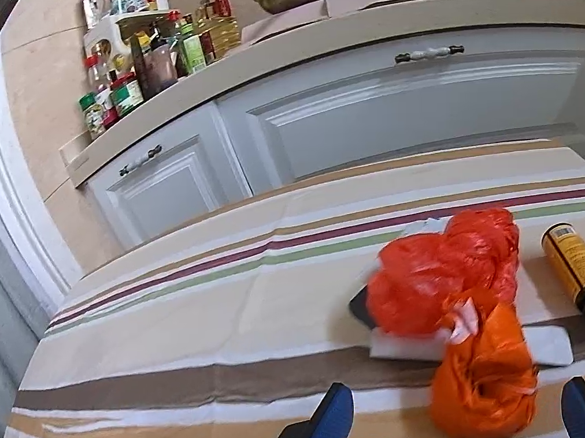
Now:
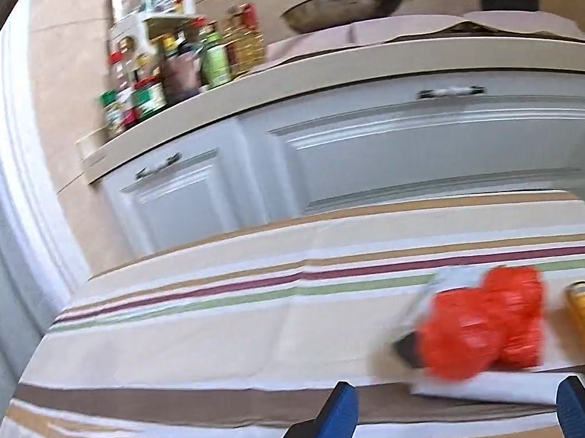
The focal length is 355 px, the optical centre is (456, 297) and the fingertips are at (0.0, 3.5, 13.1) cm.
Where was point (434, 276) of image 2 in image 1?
[403, 231]
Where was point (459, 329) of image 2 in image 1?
[409, 275]
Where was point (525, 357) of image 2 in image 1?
[495, 308]
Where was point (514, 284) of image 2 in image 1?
[480, 225]
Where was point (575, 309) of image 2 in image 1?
[556, 255]
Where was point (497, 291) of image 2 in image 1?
[458, 234]
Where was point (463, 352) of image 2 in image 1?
[414, 301]
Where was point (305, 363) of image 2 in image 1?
[267, 333]
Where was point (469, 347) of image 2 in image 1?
[420, 295]
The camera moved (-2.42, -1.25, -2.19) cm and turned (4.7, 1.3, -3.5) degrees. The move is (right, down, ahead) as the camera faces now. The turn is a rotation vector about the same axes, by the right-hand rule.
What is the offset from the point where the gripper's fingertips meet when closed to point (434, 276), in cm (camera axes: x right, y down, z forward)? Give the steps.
In image 1: (403, 231)
Lens distortion: small
Without the rotation = (403, 231) rotated by (-4.7, -1.3, 3.5) degrees = (399, 257)
Parallax in x = 399 - 434 = -35 px
Pixels from centre = 399 - 456 = -57 px
Depth = (focal length · move right - pixels from centre · move ahead) / parallax = (355 · (-2.42) - (-57) · (-2.19)) / (-35) = (-859.1 - 124.83) / (-35) = -983.93 / (-35) = 28.1 cm
Right of the camera = (x - centre x) · depth / focal length = (434 - 456) · 28.1 / 355 = -1.7 cm
Down from the camera = (y - centre y) · depth / focal length = (276 - 297) · 28.1 / 355 = -1.7 cm
From the fingertips = (right, down, depth) - fingertips = (-1.7, -1.7, 28.1) - (0.0, 3.5, 13.1) = (-1.7, -5.2, 15.0) cm
Would closing now pinch that exact spot? no
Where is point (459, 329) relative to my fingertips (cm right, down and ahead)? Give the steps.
In image 1: (409, 275)
Lens distortion: small
Without the rotation = (409, 275) rotated by (-4.7, -1.3, 3.5) degrees = (401, 301)
Parallax in x = 401 - 459 = -58 px
Pixels from centre = 401 - 456 = -55 px
Depth = (focal length · move right - pixels from centre · move ahead) / parallax = (355 · (-2.42) - (-55) · (-2.19)) / (-58) = (-859.1 - 120.45) / (-58) = -979.55 / (-58) = 16.9 cm
Right of the camera = (x - centre x) · depth / focal length = (459 - 456) · 16.9 / 355 = 0.1 cm
Down from the camera = (y - centre y) · depth / focal length = (329 - 297) · 16.9 / 355 = 1.5 cm
From the fingertips = (right, down, depth) - fingertips = (0.1, 1.5, 16.9) - (0.0, 3.5, 13.1) = (0.1, -2.0, 3.8) cm
Would closing now pinch that exact spot? no
